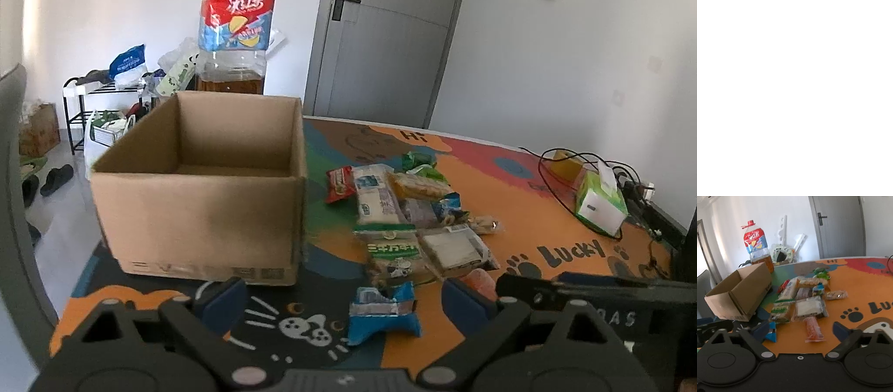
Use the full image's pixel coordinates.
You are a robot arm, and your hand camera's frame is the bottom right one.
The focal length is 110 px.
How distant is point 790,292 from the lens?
1.038 ft

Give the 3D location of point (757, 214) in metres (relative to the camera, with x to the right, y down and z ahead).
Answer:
(-0.711, -1.462, 1.607)

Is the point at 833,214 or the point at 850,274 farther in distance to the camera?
the point at 833,214

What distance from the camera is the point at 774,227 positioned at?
1727 millimetres

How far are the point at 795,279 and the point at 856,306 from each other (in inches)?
8.32

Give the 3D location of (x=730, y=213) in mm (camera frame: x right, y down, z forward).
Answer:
(-1375, -1680, 1609)

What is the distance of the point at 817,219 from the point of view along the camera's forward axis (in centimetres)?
154.1

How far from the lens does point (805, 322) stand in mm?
241

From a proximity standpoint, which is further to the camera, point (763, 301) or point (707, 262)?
point (707, 262)

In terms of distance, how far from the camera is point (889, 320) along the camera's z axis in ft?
0.595

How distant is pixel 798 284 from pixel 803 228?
1.718 metres

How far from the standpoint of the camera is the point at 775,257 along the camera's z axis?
173.2 centimetres

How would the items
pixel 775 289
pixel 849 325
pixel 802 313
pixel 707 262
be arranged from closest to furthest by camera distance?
pixel 849 325 → pixel 802 313 → pixel 775 289 → pixel 707 262

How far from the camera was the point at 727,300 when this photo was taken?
0.245m

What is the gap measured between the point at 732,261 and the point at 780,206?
1.613 m

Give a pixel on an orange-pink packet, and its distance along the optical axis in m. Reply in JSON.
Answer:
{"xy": [813, 329], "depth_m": 0.203}

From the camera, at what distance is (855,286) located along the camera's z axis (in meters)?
0.315

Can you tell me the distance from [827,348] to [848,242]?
1965mm
